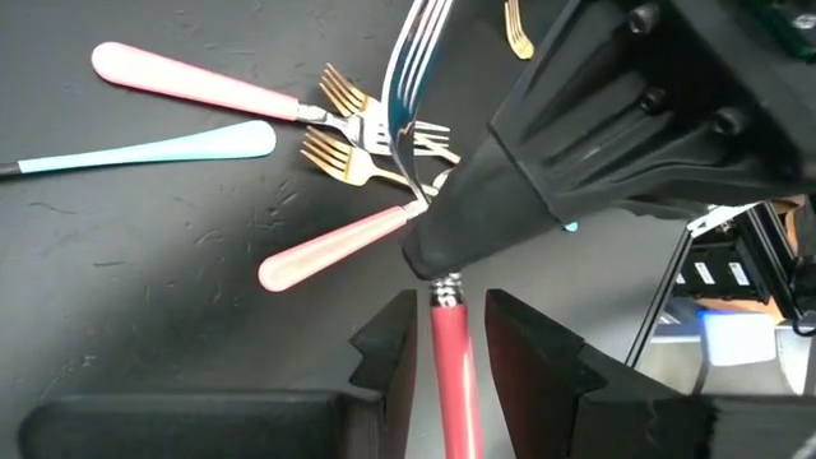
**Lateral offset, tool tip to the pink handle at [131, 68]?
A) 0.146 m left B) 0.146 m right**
A) 0.146 m left

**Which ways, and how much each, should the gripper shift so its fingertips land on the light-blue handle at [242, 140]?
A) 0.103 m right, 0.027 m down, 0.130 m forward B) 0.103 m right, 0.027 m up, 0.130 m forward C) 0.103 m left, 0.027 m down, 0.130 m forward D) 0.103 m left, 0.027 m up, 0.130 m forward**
D) 0.103 m left, 0.027 m up, 0.130 m forward

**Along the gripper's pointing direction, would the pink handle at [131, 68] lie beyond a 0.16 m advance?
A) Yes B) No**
B) No

